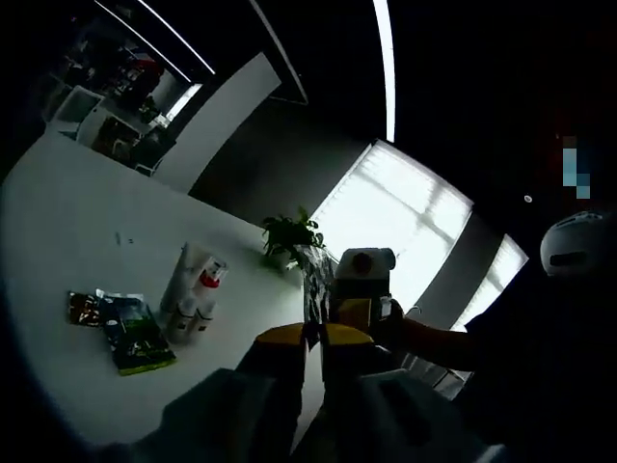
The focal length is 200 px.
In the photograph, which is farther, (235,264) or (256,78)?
(256,78)

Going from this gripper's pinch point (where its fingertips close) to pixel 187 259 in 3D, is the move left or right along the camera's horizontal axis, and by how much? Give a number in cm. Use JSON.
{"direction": "left", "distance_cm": 19.7}

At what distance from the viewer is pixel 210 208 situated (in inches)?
47.14

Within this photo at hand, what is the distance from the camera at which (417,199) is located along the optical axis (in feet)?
8.033

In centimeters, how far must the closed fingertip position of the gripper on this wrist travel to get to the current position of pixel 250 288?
64.3

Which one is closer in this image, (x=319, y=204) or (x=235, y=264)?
(x=235, y=264)

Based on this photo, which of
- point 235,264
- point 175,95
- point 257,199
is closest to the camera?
point 235,264

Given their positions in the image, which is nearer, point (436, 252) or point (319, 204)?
point (436, 252)

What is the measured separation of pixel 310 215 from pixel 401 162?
1.527 meters

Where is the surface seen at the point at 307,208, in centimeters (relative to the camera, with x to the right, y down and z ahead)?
(-6.9, -31.1, 279.8)

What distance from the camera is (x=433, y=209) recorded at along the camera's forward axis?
2.354 metres

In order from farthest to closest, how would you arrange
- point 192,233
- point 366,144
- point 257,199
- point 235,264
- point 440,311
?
point 257,199
point 366,144
point 440,311
point 235,264
point 192,233

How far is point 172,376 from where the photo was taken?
7.97 inches

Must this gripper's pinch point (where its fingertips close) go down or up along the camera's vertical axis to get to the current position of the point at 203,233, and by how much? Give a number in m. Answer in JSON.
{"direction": "up", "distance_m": 0.040}

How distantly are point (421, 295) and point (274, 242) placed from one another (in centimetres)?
200.1

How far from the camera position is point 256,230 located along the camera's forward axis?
166.6 cm

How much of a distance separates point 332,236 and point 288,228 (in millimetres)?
1620

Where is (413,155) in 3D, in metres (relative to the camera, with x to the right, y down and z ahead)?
(1.434, -1.073, 2.492)

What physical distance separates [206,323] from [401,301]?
2.441 metres

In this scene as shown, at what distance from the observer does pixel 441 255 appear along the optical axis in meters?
2.212

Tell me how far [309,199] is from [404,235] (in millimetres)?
1371

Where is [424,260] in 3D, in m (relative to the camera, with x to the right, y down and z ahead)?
(1.419, 0.371, 2.268)

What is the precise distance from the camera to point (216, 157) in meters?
3.453

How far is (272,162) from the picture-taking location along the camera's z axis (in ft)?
10.160

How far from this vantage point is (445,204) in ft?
7.578

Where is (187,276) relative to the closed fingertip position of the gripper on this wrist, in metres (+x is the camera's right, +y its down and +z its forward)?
(-0.206, 0.025, 0.166)

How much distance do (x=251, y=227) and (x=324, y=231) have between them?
1.298m
